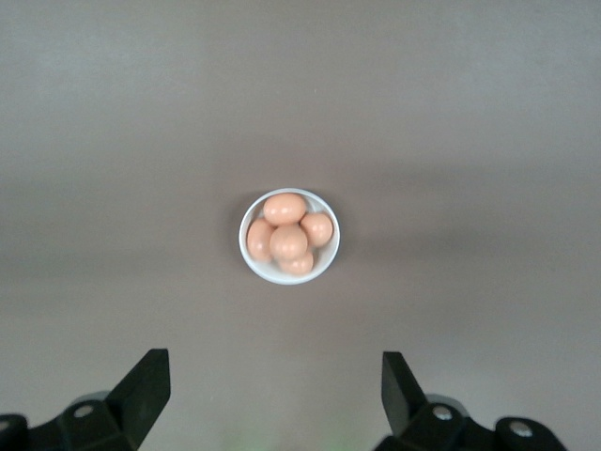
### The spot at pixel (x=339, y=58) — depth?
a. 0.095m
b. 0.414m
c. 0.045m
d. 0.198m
b

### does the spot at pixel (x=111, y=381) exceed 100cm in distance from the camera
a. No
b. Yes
a

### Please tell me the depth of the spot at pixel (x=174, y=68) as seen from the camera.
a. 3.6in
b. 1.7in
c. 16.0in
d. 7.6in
c

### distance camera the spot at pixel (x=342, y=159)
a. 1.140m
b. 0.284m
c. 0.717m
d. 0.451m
d

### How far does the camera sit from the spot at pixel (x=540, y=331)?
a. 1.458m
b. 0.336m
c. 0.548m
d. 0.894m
c

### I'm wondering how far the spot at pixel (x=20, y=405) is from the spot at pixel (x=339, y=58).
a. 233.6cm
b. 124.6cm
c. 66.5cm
c

